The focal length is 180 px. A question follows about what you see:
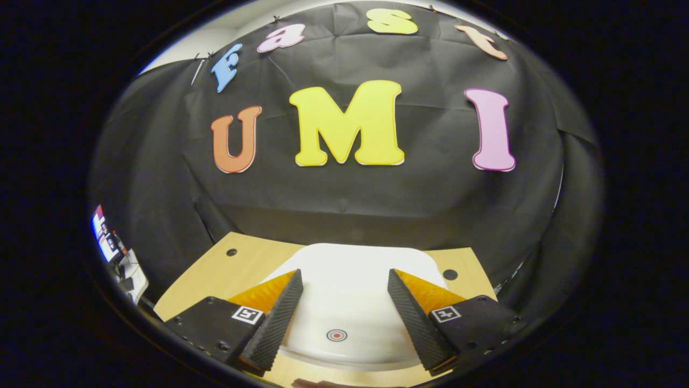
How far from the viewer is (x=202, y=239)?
0.764 meters

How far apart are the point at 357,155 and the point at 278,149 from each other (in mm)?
279

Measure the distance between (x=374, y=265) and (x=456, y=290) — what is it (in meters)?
0.421

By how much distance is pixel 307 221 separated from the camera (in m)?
0.630

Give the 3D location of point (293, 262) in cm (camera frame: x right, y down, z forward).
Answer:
(-7.3, 9.6, 21.2)

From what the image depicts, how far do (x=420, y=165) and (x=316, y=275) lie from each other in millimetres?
431

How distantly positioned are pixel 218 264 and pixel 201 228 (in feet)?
1.464

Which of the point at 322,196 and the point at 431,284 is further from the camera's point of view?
the point at 322,196

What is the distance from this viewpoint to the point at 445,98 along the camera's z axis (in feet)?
1.172

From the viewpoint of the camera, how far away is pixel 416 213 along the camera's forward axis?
1.716ft

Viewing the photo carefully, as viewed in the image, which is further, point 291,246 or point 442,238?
point 291,246

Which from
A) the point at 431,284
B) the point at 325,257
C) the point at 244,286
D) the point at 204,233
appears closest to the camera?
the point at 431,284

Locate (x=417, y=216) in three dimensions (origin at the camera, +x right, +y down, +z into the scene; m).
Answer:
(0.228, 0.060, 0.525)

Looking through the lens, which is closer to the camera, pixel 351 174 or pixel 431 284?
pixel 431 284

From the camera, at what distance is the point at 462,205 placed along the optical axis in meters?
0.473

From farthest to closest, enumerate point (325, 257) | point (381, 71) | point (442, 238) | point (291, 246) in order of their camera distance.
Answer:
point (291, 246)
point (442, 238)
point (381, 71)
point (325, 257)

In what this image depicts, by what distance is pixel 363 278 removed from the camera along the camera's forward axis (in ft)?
0.600

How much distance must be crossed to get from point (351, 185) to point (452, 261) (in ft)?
1.617

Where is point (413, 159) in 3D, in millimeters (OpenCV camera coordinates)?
(194, -133, 463)

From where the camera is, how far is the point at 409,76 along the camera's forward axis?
1.178 ft

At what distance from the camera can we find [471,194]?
1.463 ft

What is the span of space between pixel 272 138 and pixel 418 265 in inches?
23.65

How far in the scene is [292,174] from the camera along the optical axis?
0.575 m
